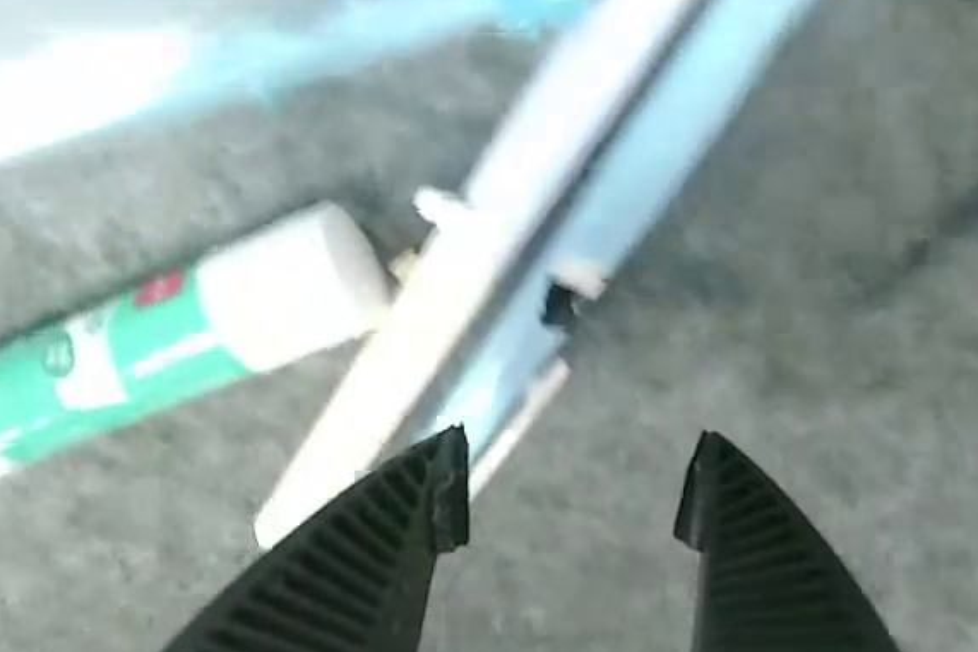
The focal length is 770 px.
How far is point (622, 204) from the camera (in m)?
0.118
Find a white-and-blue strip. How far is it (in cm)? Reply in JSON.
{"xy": [485, 264], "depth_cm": 11.9}
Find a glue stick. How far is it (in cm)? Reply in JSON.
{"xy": [160, 344], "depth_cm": 12.1}
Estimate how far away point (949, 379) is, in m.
0.138
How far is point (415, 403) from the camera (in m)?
0.145
